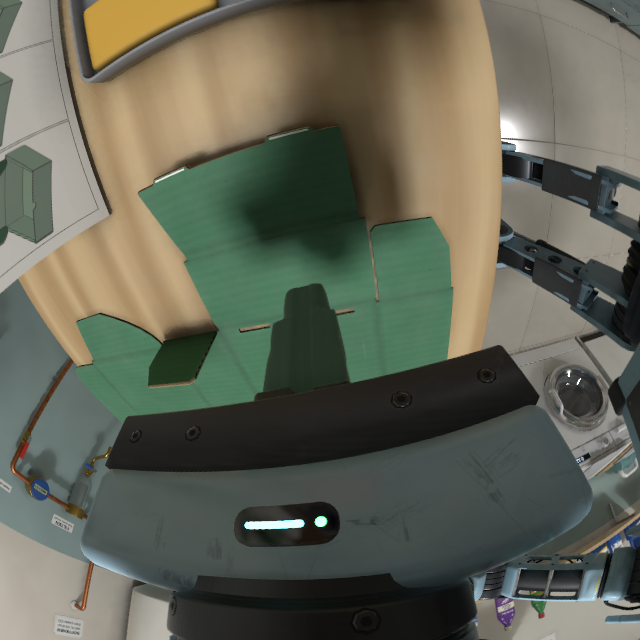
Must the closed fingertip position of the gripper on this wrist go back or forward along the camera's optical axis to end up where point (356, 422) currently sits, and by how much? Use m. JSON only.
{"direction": "back", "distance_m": 0.096}

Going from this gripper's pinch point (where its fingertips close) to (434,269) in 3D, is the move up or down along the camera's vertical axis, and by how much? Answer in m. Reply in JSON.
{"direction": "up", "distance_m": 0.030}

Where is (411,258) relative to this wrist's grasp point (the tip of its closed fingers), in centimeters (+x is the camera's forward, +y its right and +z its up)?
(5.3, 7.5, 3.7)

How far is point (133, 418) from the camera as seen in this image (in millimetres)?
71

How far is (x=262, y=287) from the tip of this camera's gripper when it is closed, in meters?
0.079

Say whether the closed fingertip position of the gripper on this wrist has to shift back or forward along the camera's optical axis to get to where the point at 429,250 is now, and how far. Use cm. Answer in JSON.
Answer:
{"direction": "forward", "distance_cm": 4.8}

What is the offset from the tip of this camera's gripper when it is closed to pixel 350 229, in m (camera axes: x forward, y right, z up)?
(0.039, 0.027, 0.053)

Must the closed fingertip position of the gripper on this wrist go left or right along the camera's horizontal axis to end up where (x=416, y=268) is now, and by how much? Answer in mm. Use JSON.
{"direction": "right", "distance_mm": 80}

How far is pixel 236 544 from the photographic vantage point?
3.8 cm

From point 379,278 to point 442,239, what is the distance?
5.7 centimetres

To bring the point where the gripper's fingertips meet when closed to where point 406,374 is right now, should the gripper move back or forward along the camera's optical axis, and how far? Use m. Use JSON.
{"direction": "back", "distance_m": 0.088}

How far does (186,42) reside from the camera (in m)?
0.107

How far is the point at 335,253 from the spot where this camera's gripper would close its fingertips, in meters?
0.066

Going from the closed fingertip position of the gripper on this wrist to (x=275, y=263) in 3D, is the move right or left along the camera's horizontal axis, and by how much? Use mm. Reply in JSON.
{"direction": "left", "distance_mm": 27}

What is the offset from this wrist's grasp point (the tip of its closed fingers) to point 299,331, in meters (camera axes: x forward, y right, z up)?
(-0.039, -0.002, -0.014)

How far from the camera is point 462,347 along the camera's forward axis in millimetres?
267

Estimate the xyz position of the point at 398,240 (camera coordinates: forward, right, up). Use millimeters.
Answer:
(196, 57, 57)

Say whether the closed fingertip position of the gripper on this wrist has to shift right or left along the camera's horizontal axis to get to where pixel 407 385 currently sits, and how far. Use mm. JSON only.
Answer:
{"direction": "right", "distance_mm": 26}

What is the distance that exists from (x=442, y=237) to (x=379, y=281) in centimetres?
6.0

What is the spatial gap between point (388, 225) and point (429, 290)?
0.222 ft
